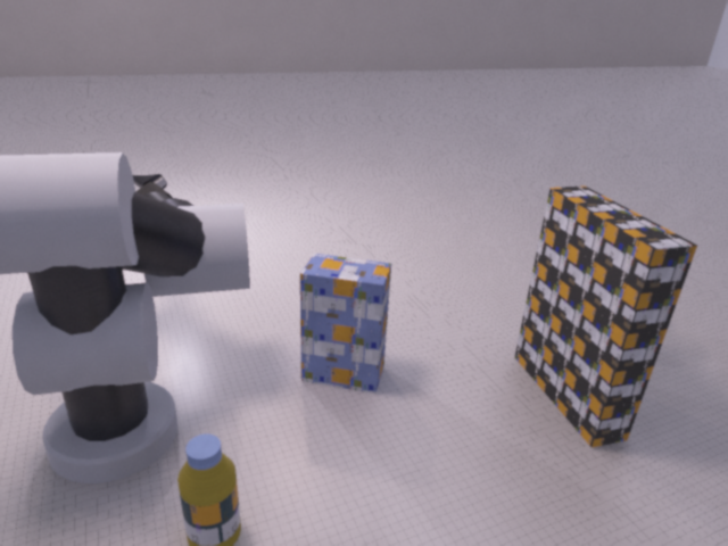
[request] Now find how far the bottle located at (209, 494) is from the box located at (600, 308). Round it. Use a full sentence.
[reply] The 3D distance between the box located at (600, 308) and the bottle located at (209, 494) comes to 18 in.
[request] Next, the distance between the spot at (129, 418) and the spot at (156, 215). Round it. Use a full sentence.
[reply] Measured point to point, the spot at (129, 418) and the spot at (156, 215) are 9 in apart.
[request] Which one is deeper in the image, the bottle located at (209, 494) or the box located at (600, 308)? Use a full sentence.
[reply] Of the pair the box located at (600, 308) and the bottle located at (209, 494), the one farther out is the box.
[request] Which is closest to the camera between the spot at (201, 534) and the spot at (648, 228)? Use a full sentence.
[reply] Between the spot at (201, 534) and the spot at (648, 228), the one closer to the camera is the spot at (201, 534).
